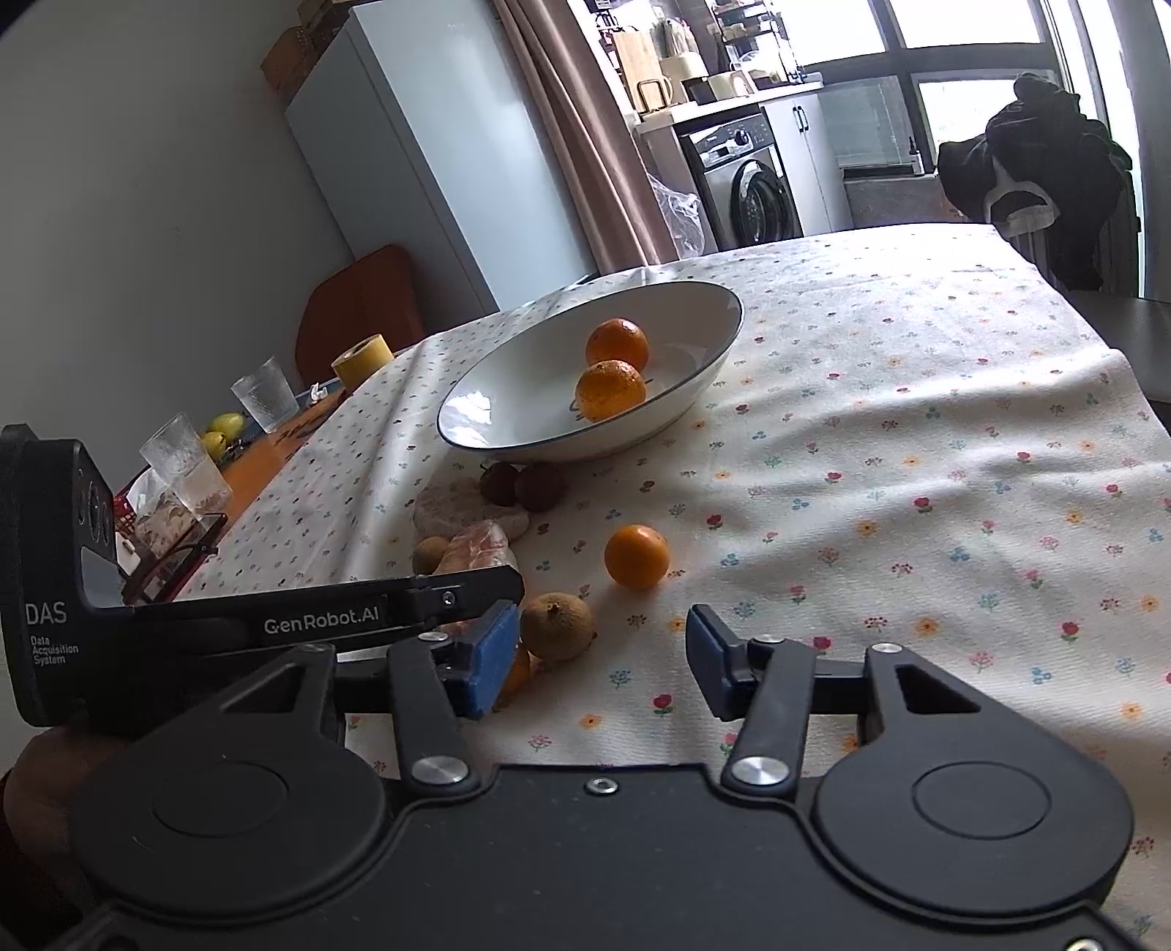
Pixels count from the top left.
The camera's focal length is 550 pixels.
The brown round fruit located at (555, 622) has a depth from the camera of 19 centimeters.
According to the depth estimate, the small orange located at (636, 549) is 21 centimeters from the camera.
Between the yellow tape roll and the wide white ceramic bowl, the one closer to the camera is the wide white ceramic bowl.
